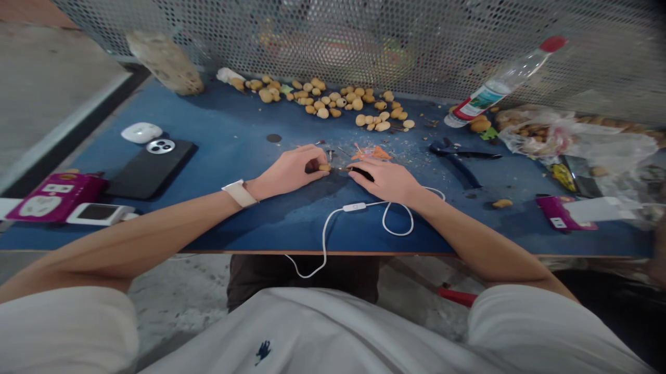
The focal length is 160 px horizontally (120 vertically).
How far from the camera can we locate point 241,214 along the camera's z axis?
0.283 metres

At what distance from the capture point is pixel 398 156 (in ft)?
1.279

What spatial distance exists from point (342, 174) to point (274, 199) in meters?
0.153

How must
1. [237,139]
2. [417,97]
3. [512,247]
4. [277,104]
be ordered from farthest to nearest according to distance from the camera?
[417,97]
[277,104]
[237,139]
[512,247]

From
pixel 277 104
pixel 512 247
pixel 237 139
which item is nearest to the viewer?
pixel 512 247

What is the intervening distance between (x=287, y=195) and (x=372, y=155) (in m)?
0.228

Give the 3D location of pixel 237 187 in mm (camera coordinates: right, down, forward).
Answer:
(-138, -4, 242)

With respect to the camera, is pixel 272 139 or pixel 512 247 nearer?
pixel 512 247

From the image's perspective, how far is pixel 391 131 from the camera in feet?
1.392

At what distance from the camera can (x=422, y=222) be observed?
31.4 centimetres

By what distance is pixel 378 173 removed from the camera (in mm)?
278

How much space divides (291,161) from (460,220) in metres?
0.307

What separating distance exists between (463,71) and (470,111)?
0.481 feet

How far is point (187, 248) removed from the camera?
0.254 meters

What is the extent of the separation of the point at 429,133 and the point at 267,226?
0.503 m

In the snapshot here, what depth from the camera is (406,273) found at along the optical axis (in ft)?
3.503

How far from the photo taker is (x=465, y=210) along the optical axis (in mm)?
345

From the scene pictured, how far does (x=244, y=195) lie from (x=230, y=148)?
18.3 centimetres

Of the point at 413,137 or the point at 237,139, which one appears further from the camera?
the point at 413,137

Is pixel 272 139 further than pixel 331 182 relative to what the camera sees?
Yes

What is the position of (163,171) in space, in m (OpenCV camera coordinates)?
(-0.301, -0.042, 0.293)

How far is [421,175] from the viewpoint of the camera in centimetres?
37.4

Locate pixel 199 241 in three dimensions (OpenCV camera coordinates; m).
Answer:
(-0.211, 0.113, 0.261)
